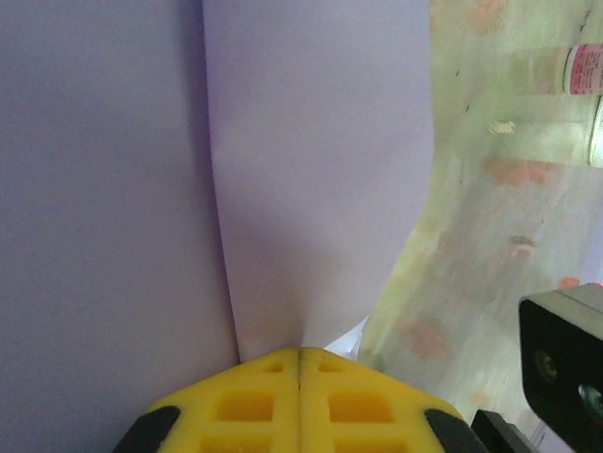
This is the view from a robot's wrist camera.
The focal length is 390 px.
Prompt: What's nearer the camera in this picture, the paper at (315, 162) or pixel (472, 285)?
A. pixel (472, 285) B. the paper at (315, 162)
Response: B. the paper at (315, 162)

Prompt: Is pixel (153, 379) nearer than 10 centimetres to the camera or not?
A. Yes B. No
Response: A. Yes

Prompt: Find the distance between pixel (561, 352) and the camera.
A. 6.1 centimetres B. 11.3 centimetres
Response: B. 11.3 centimetres

